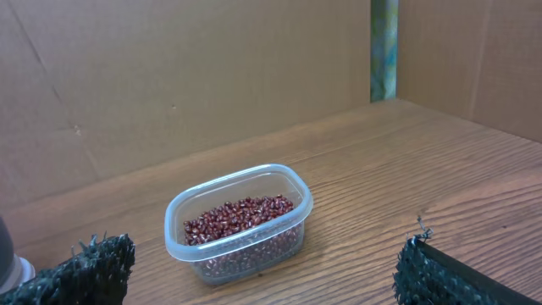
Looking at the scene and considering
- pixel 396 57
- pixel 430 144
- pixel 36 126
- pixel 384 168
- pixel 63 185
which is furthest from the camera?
pixel 396 57

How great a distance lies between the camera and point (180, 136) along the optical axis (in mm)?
598

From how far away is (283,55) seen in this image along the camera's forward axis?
0.593 meters

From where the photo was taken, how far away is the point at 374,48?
657 mm

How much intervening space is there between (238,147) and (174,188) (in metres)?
0.165

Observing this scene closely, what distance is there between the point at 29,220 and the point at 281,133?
1.661ft

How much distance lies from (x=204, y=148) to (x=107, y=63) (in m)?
0.250

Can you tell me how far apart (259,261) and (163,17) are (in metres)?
0.459

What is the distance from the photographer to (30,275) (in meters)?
0.333

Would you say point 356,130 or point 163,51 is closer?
point 163,51

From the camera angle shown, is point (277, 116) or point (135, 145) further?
point (277, 116)

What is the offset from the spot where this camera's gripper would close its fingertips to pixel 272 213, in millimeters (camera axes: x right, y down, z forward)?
(4, 38, 230)

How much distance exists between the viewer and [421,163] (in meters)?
0.426

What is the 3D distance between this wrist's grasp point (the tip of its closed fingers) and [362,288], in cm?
21.5

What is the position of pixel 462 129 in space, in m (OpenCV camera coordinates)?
(0.352, -0.040, 0.495)

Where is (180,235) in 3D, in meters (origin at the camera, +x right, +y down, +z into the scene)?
(-0.097, 0.093, 0.304)

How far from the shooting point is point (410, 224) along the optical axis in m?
0.322

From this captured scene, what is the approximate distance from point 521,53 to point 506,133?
0.127m

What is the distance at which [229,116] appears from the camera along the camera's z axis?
0.611 metres

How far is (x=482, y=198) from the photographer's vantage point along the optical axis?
33.8 cm

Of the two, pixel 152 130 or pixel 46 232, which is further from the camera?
pixel 152 130

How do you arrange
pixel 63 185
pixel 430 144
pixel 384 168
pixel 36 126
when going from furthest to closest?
pixel 63 185 > pixel 36 126 > pixel 430 144 > pixel 384 168

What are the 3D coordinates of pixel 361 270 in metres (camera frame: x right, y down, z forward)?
(0.095, 0.123, 0.282)

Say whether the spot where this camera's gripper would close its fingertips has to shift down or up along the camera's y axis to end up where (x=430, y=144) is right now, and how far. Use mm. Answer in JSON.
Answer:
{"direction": "up", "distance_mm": 46}

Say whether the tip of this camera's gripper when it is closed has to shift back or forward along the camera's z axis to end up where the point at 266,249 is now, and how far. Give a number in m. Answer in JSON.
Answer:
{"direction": "forward", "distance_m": 0.185}

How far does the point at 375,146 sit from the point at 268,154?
0.201 metres

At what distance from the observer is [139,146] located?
0.580 m
